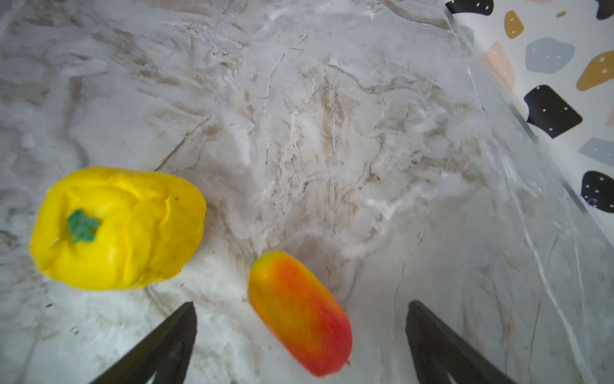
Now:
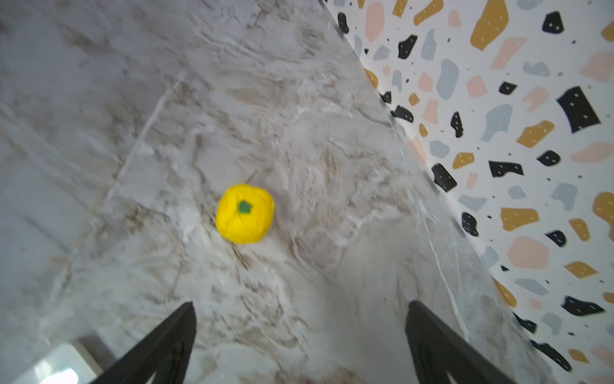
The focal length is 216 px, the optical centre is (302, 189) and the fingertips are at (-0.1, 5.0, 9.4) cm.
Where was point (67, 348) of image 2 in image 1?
out of view
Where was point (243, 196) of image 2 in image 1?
[79, 199]
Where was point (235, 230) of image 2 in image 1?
[74, 274]
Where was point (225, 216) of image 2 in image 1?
[40, 250]
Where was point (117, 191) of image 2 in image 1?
out of view
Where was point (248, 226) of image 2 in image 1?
[96, 267]
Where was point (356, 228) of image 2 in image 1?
[382, 221]
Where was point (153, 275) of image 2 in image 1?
out of view
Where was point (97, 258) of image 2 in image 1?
out of view
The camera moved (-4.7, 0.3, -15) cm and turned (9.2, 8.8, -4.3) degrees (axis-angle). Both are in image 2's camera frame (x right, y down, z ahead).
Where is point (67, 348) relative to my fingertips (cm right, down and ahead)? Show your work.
Same point in image 1: out of view, so can't triangulate
Depth by eye: about 18.0 cm
Right of the camera: about -19.7 cm
Down from the camera: about 12.5 cm
Offset = (right, down, depth) - fingertips = (-19.7, 12.5, 18.0) - (-0.1, 5.0, 9.4) = (-19.6, 7.5, 8.6) cm
Between the fingers? no
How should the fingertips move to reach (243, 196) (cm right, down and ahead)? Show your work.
Same point in image 1: (79, 199)
Lens distortion: small
With the camera's turn undone = (79, 199) rotated by (-9.2, -8.8, 4.3) degrees = (-10, 218)
Parallax in x = -10 - 243 = -253 px
Pixels from centre = -10 - 302 = -312 px
Depth = (focal length * move right - pixels from centre * move ahead) / parallax = (216 * (-4.7) - (-312) * (-15)) / (-253) = (-1015.2 - 4680) / (-253) = -5695.2 / (-253) = 22.5 cm
Right of the camera = (x - centre x) * depth / focal length = (243 - 302) * 22.5 / 216 = -6.1 cm
Down from the camera = (y - centre y) * depth / focal length = (196 - 189) * 22.5 / 216 = 0.7 cm
Offset = (right, down, depth) - fingertips = (-6.1, 0.7, 22.5) - (-0.1, 5.0, 9.4) = (-6.0, -4.3, 13.1) cm
Between the fingers? no
